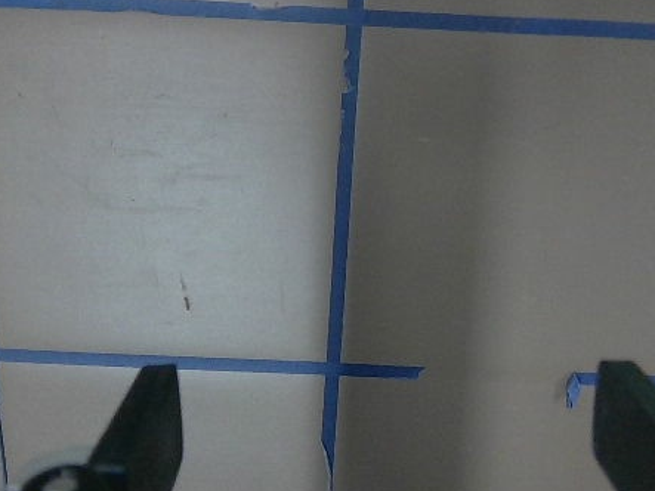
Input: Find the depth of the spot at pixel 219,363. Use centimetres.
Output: 48.1 centimetres.
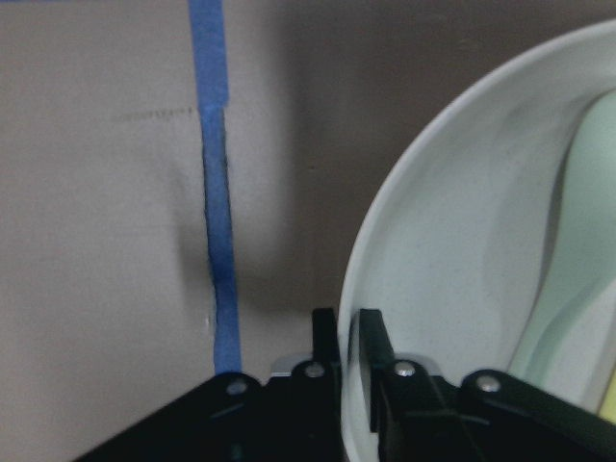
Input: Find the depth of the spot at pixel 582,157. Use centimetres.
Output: 14.3 centimetres.
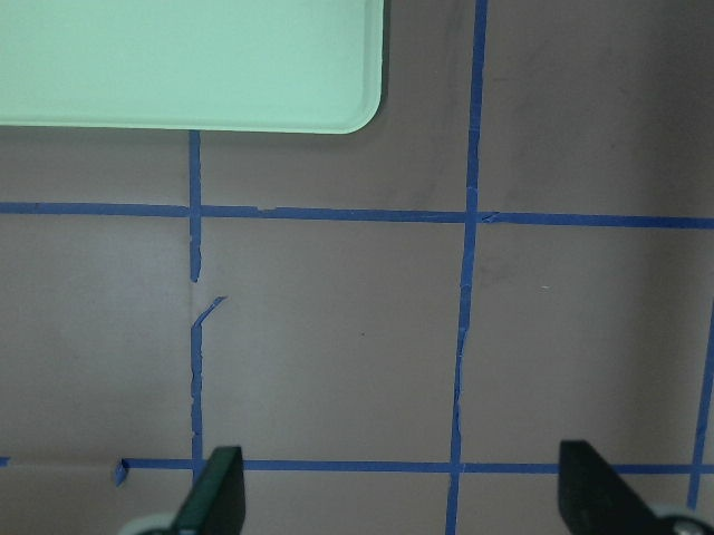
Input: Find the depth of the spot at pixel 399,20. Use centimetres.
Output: 43.5 centimetres.
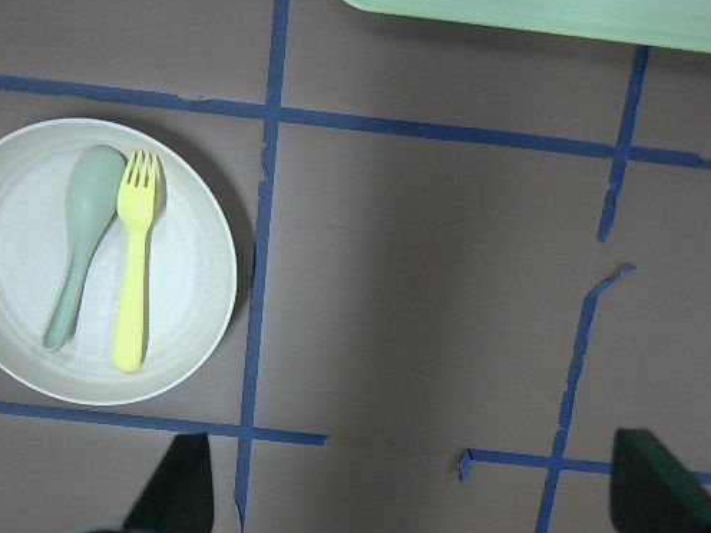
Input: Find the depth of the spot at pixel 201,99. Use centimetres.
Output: 45.2 centimetres.
